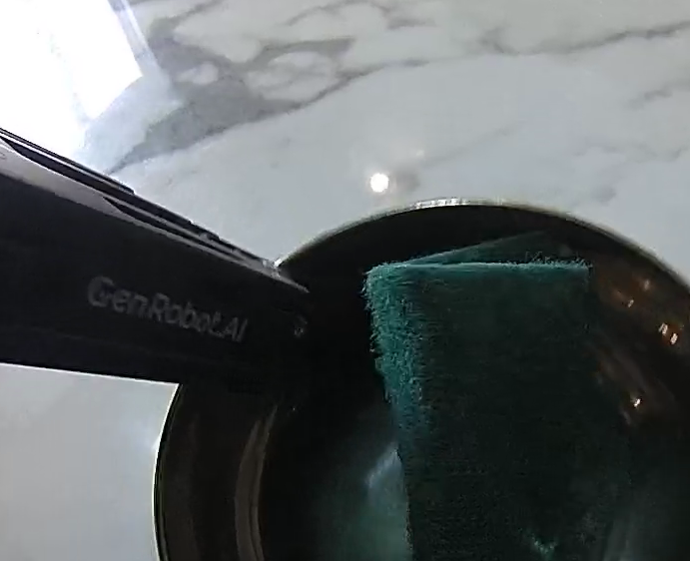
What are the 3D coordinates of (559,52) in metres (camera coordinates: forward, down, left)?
(0.346, -0.115, -0.100)

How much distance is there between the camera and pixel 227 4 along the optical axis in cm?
44.7

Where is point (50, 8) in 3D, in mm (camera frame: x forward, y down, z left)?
(529, -217, 235)

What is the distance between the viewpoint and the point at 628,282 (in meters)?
0.145

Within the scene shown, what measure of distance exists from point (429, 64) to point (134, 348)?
270 mm

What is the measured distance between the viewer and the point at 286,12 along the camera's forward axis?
1.389 feet

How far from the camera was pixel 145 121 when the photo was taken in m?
0.381

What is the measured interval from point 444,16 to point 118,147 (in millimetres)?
182

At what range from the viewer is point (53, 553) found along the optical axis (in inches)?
9.19

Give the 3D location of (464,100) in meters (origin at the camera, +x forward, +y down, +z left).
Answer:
(0.333, -0.083, -0.052)

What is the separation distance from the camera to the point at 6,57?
1.619 feet

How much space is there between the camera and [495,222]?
149 mm

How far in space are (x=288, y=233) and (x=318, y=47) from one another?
137mm

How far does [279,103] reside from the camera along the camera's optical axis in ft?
1.188

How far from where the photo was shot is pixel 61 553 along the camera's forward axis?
0.232 m
